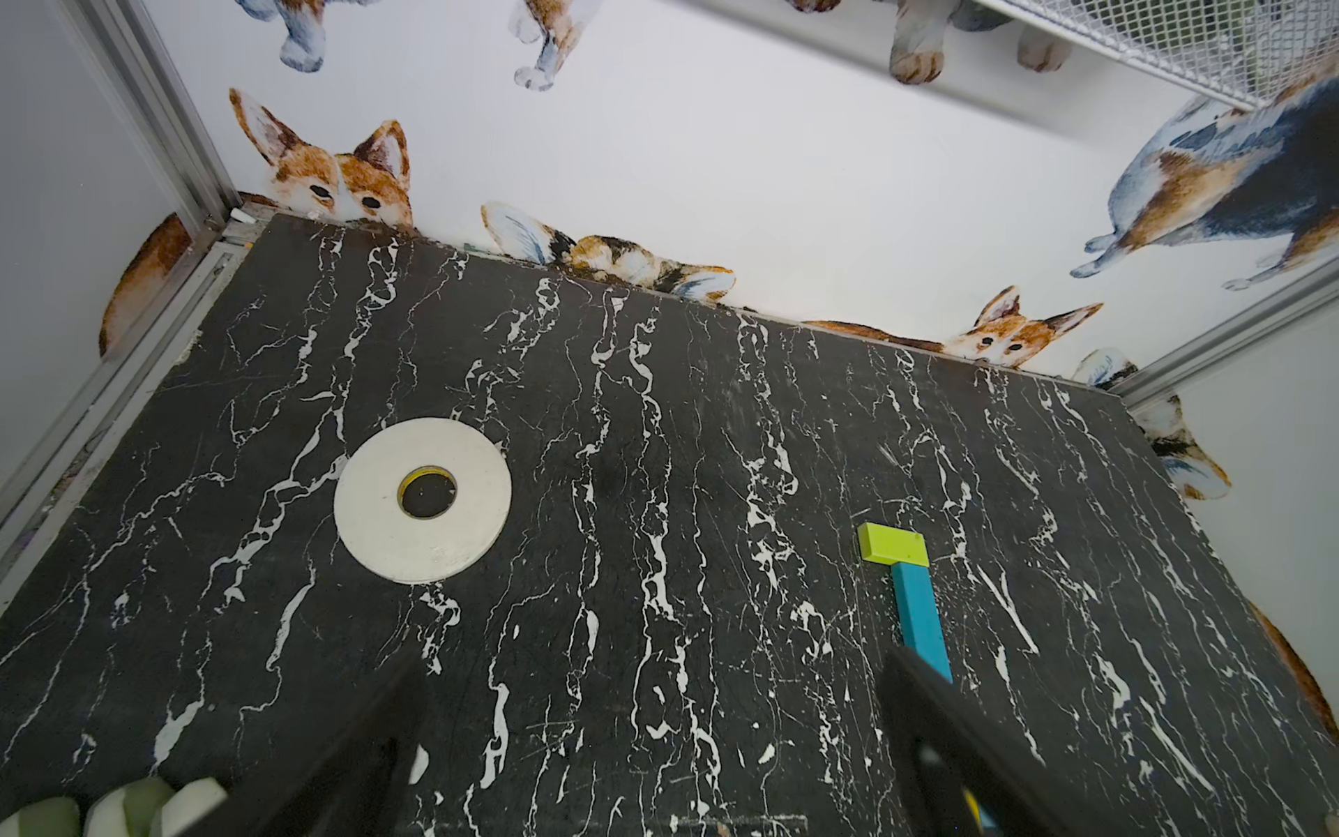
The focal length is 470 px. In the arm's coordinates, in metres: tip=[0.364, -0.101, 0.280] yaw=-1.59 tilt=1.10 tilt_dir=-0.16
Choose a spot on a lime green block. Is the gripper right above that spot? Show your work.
Lime green block: pixel (890, 545)
Spot straight below the gripper: (540, 733)
Gap right in the picture ≈ 0.290 m
Gap up in the picture ≈ 0.137 m
Picture right, in the arm's axes = (cos(yaw), sin(yaw)) = (cos(-1.59), sin(-1.59)) = (-0.019, -1.000)
Picture up, in the arm's axes = (-sin(yaw), cos(yaw)) = (1.000, -0.019)
Move = gap right × picture right + gap up × picture up = 0.290 × (-0.019, -1.000) + 0.137 × (1.000, -0.019) = (0.131, -0.293) m
Goal = tip + move = (0.364, -0.101) + (0.131, -0.293) = (0.495, -0.394) m
Distance to move = √(0.131² + (-0.293)²) = 0.321 m
Lined up (within 0.02 m)? 0.321 ≥ 0.02, so no
